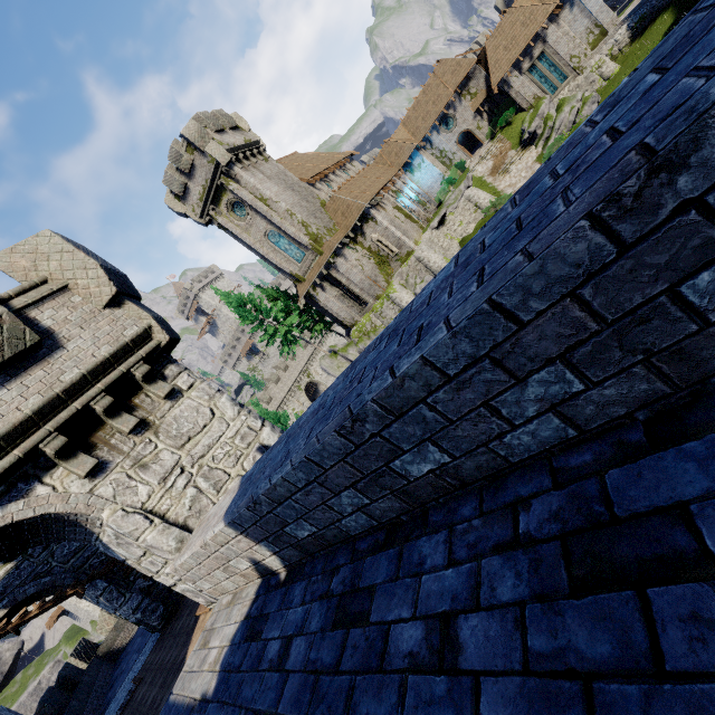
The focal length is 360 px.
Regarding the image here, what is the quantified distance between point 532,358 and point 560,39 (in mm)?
44638

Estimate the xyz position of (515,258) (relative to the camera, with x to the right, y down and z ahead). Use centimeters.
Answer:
(67, -42, 152)

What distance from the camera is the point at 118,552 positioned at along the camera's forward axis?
7.06 meters

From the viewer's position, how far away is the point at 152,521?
20.6ft

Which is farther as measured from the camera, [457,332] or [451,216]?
[451,216]

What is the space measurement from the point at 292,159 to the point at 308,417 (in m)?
44.4

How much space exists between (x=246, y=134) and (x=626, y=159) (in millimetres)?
37539

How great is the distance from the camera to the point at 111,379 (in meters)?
7.02

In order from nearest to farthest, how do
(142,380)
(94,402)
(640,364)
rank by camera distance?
(640,364) < (94,402) < (142,380)

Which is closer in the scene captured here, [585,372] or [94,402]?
[585,372]

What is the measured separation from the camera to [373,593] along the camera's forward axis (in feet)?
8.89

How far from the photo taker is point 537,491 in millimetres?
2025

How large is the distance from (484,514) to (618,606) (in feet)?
3.03

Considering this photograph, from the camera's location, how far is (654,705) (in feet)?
3.71

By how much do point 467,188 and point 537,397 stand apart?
3681cm

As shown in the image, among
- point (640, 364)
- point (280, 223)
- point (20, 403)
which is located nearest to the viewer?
point (640, 364)

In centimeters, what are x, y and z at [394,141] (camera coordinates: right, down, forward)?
(430, -2483, 4106)

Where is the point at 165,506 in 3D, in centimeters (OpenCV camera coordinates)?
(-358, 278, 667)

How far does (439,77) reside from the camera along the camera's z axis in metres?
38.8

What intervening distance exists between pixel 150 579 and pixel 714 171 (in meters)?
16.0

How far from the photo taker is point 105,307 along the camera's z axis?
7691mm

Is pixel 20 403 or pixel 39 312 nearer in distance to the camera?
pixel 20 403

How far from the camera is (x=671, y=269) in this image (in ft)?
4.41
